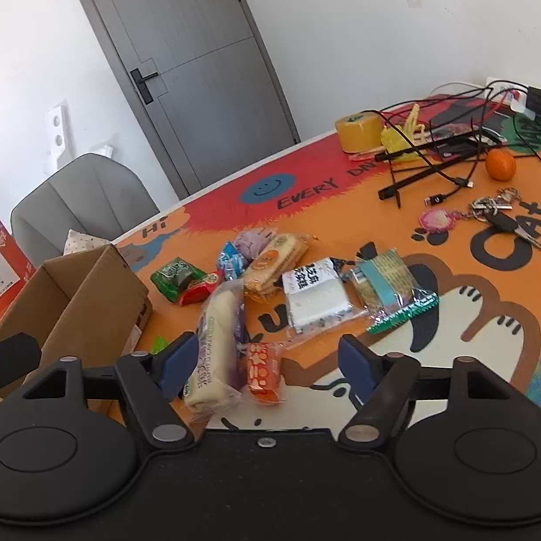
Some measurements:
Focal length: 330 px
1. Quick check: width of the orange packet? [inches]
around 1.0 in
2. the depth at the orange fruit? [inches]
around 12.3 in
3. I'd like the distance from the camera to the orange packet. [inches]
around 9.2 in
